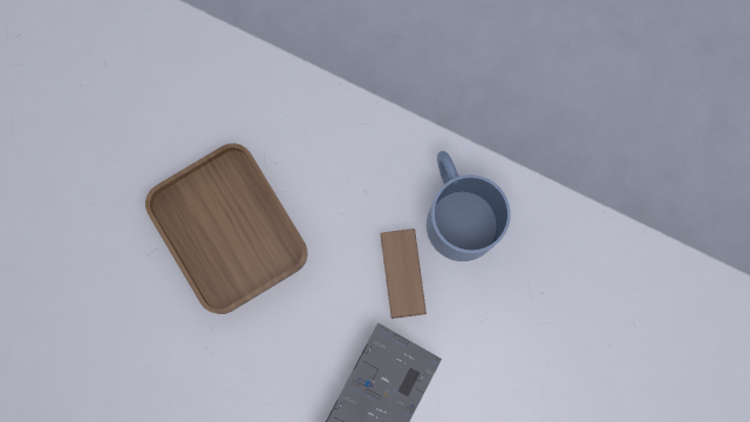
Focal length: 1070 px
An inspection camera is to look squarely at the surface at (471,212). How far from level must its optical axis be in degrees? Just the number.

90

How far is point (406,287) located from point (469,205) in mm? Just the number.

115

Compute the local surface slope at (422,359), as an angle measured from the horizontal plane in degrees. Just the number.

44

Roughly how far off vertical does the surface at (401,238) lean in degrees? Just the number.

90

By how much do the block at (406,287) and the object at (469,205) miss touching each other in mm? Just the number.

13

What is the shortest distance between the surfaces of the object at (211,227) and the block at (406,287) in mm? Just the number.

80

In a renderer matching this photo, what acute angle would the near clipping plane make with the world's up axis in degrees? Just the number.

83

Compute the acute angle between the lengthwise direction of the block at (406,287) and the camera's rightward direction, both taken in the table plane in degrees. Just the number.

83

